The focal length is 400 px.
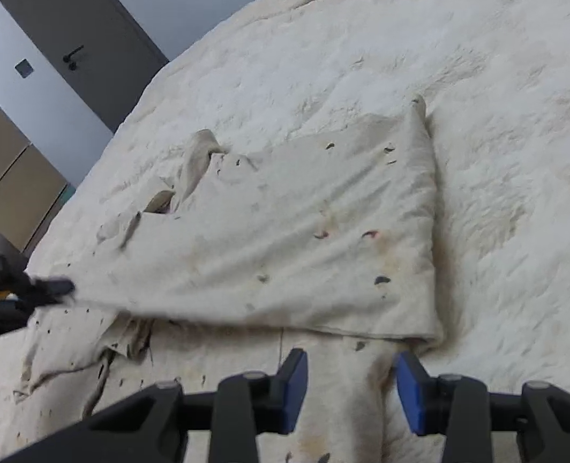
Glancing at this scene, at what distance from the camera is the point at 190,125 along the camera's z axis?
682 millimetres

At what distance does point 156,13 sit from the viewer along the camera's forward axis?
2.480 meters

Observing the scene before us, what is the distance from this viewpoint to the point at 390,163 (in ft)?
0.811

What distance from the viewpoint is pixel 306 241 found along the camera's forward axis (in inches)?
10.16

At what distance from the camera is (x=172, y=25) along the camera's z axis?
251.5 cm

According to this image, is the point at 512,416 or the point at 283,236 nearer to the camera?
the point at 512,416

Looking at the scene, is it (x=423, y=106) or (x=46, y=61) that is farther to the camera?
(x=46, y=61)

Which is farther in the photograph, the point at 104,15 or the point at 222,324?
the point at 104,15

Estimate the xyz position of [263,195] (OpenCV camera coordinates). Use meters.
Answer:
(-0.018, -0.030, 0.332)

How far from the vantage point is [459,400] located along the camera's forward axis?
3.00 inches

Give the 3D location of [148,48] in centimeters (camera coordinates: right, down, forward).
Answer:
(-105.9, -136.4, 263.8)

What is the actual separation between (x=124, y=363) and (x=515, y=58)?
42.3cm

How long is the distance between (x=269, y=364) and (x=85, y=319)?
0.299 m

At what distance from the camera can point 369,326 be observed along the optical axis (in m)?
0.188

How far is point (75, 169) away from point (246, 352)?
2.197 m

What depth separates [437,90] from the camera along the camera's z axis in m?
0.299

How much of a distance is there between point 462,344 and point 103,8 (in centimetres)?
312.2
